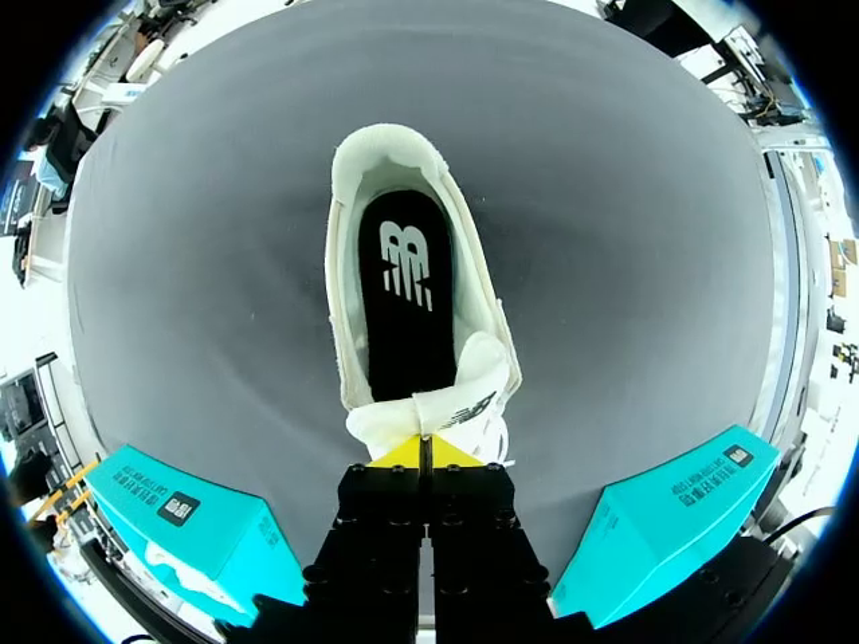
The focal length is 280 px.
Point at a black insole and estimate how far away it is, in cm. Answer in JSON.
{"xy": [404, 235], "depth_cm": 17.0}
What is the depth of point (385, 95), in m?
0.19
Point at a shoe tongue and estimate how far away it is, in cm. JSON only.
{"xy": [454, 412], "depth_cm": 11.1}
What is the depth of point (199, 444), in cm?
24.4
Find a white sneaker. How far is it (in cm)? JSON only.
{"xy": [412, 305], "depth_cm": 18.1}
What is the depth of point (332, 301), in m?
0.14
